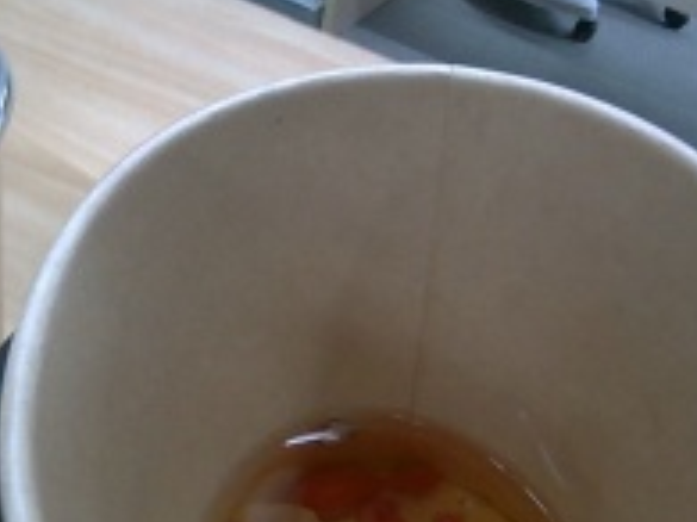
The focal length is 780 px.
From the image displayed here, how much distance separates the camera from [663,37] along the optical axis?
1.977m

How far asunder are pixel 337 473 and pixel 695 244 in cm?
6.7

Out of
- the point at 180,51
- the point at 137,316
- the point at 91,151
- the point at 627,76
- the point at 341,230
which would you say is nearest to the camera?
the point at 137,316

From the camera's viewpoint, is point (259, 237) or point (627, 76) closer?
point (259, 237)

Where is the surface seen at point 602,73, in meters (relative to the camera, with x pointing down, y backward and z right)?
(-0.428, -1.778, 0.577)

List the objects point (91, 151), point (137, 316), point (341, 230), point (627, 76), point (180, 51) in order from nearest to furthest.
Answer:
point (137, 316), point (341, 230), point (91, 151), point (180, 51), point (627, 76)

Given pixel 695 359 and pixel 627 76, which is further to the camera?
pixel 627 76

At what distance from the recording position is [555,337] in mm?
109

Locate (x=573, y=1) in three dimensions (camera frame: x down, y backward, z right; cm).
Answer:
(-61.8, -185.5, 53.5)

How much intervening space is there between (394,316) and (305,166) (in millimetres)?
35

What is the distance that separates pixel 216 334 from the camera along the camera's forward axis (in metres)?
0.100

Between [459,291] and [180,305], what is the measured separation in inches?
1.74

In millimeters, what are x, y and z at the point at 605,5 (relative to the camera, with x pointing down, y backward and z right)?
(-674, -2051, 676)

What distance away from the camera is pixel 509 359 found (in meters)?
0.119

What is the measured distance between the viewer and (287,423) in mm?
125

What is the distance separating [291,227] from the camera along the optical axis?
0.335 ft

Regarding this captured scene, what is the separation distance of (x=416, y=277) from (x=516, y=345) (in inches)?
0.71

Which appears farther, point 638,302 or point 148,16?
point 148,16

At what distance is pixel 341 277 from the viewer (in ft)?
0.374

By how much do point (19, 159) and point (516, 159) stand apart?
10.70 inches

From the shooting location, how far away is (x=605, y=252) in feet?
0.315

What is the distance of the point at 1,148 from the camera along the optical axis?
12.59 inches
